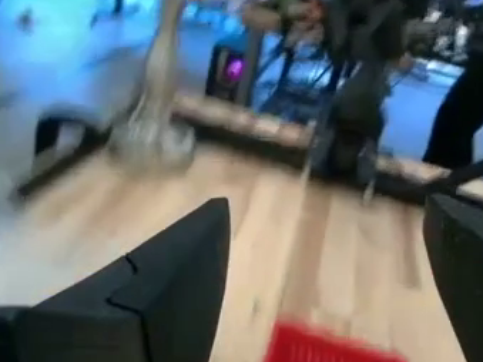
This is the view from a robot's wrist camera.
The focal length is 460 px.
Self-check: in my camera frame, up or down to aim at the red basket at pixel x=312, y=361?
down
Suppose you drive the end effector forward by 9 cm. Would you still come up short of the red basket at pixel x=312, y=361? (yes/no)
Yes
